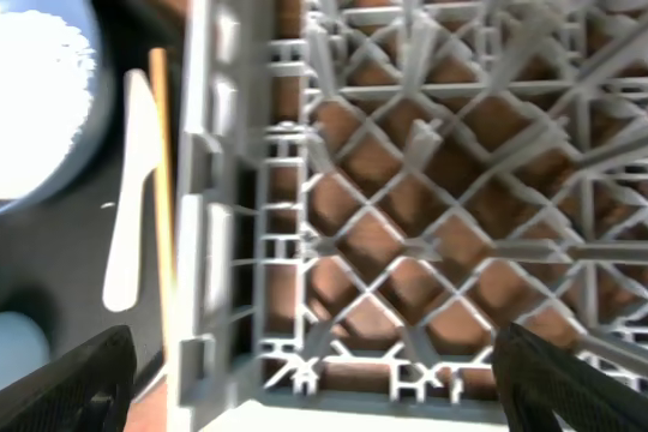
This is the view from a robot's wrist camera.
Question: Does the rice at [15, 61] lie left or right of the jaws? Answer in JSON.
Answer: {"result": "left"}

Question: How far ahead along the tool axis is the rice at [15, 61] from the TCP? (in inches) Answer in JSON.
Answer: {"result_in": 10.1}

